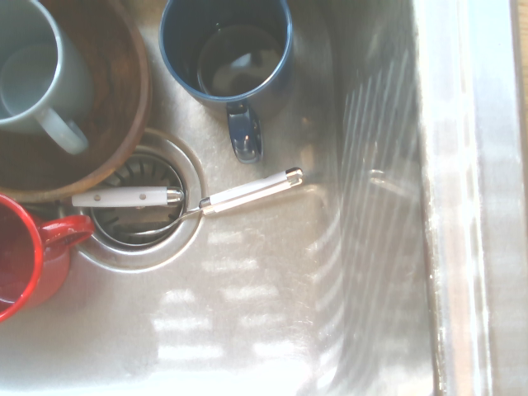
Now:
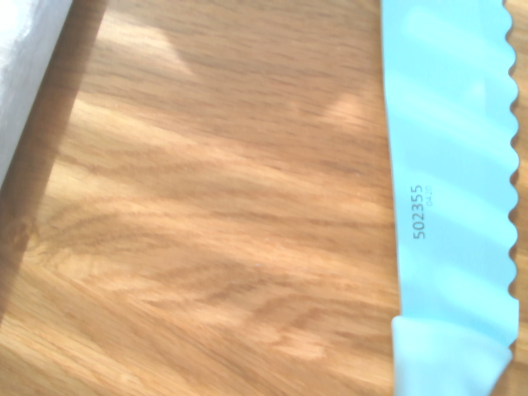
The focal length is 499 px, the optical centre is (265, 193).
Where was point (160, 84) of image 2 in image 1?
out of view
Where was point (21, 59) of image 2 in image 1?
out of view
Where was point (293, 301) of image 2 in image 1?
out of view
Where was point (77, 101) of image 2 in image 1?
out of view
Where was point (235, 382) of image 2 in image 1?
out of view
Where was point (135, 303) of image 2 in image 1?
out of view
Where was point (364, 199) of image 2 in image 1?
out of view
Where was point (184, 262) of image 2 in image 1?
out of view
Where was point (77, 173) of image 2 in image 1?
out of view
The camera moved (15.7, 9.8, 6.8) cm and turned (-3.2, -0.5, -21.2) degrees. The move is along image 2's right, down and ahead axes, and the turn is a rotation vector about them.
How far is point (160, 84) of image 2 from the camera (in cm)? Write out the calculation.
Same point in image 1: out of view, so can't triangulate
Depth by eye ≈ 14.7 cm
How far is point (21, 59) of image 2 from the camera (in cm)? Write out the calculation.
Same point in image 1: out of view, so can't triangulate
Depth by eye ≈ 13.7 cm
